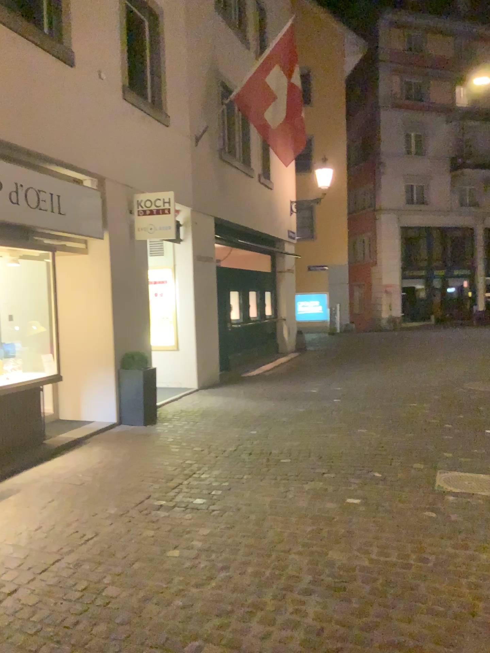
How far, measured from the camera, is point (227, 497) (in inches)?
167

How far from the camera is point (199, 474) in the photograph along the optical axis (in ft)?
15.8

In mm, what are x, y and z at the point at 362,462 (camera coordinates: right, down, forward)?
(1065, 1280, 4871)

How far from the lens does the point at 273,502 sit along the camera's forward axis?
4070mm

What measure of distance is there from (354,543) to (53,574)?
5.96 ft

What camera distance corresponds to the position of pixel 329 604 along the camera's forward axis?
2.71 m

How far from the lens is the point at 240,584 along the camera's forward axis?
2.95 metres

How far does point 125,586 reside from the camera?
9.91ft

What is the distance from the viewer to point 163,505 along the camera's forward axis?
13.6 feet

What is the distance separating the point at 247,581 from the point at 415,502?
1538mm

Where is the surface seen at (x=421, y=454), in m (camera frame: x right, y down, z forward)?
(1.63, 1.24, 4.98)

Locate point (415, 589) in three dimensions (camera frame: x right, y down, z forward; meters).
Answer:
(0.89, 1.39, 2.79)

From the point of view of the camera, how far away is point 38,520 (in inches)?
156

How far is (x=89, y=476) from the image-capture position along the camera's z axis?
4836 millimetres
